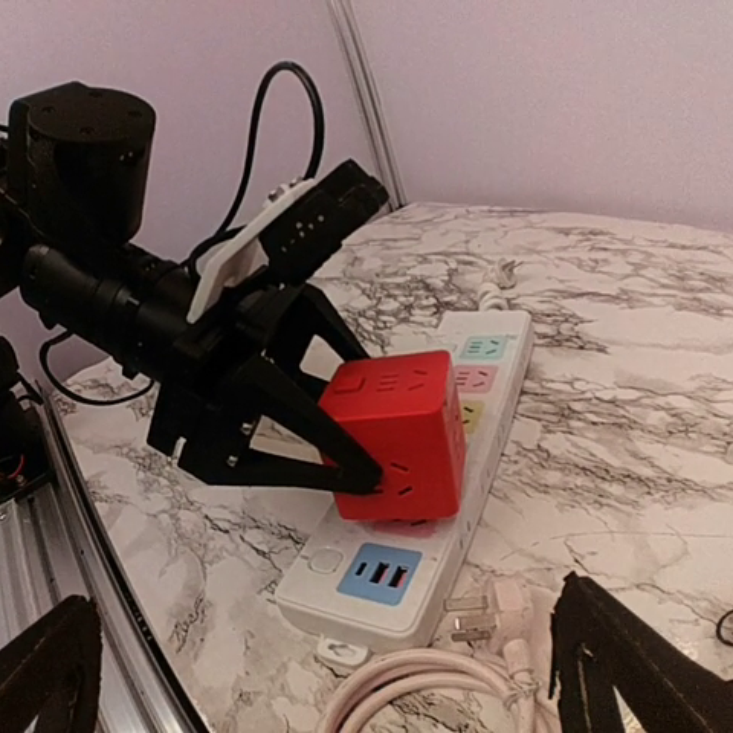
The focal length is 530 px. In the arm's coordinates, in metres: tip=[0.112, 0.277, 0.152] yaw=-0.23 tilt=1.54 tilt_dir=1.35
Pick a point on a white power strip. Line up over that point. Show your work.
White power strip: at (365, 584)
Where the gripper would land: below the image
Error right in the image ~ -0.011 m
Error up in the image ~ 0.103 m
Image right, in the arm's axes = (cos(yaw), sin(yaw)) = (cos(-0.23), sin(-0.23)) = (0.974, -0.228)
Image up, in the arm's axes = (-sin(yaw), cos(yaw)) = (0.228, 0.974)
Move = error right * image right + error up * image up = -0.011 * (0.974, -0.228) + 0.103 * (0.228, 0.974) = (0.013, 0.103) m
New position = tip + move = (0.112, 0.277) + (0.013, 0.103) = (0.125, 0.380) m
Distance to move = sqrt(0.013**2 + 0.103**2) = 0.104 m
Lined up to begin with (within 0.02 m)? 0.104 >= 0.02, so no
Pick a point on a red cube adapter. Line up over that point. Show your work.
Red cube adapter: at (396, 403)
Where the gripper would land: below the image
Error right in the image ~ 0.024 m
Error up in the image ~ 0.129 m
Image right, in the arm's axes = (cos(yaw), sin(yaw)) = (cos(-0.23), sin(-0.23)) = (0.974, -0.228)
Image up, in the arm's axes = (-sin(yaw), cos(yaw)) = (0.228, 0.974)
Move = error right * image right + error up * image up = 0.024 * (0.974, -0.228) + 0.129 * (0.228, 0.974) = (0.053, 0.120) m
New position = tip + move = (0.112, 0.277) + (0.053, 0.120) = (0.165, 0.397) m
Distance to move = sqrt(0.053**2 + 0.120**2) = 0.131 m
Lined up to begin with (within 0.02 m)? 0.131 >= 0.02, so no
